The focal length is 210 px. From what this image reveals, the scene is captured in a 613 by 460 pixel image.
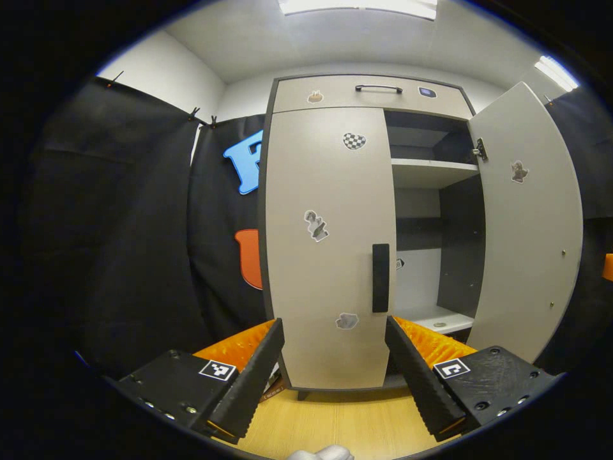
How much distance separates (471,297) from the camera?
1.188ft

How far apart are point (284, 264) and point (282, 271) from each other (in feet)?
0.06

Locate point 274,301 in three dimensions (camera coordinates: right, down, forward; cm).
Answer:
(-6.7, 15.8, 37.6)

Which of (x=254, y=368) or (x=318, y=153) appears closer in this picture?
(x=254, y=368)

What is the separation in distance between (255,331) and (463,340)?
1.828 feet

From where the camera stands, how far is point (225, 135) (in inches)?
35.67

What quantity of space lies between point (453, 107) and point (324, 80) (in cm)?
32.6

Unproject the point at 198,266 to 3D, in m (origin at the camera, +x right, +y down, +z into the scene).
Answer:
(-0.527, 0.191, 0.880)

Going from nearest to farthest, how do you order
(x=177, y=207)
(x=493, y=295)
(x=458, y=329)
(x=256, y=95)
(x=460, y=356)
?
(x=460, y=356)
(x=493, y=295)
(x=458, y=329)
(x=177, y=207)
(x=256, y=95)

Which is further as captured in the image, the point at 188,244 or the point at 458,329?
the point at 188,244

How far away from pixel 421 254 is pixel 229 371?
677mm

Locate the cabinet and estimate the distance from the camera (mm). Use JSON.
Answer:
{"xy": [372, 102], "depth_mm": 350}

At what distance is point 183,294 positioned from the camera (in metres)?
0.75

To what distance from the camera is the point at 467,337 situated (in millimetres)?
332

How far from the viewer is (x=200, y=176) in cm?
88.7

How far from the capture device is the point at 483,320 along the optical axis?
287mm

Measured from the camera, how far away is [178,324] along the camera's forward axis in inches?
26.73

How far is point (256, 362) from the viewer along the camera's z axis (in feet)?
0.28

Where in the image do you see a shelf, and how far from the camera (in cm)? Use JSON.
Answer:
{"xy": [433, 171], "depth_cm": 37.7}
